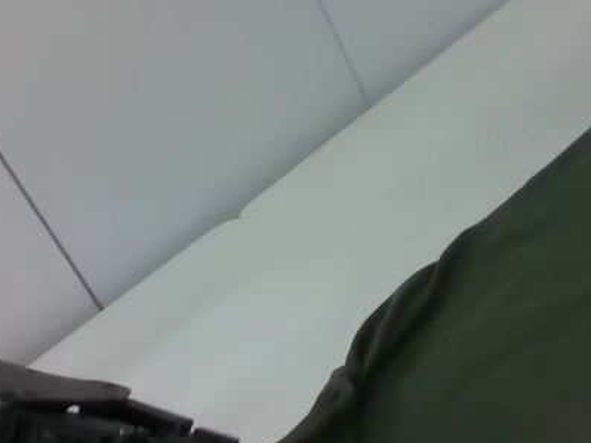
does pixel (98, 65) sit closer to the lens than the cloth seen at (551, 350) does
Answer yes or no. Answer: No
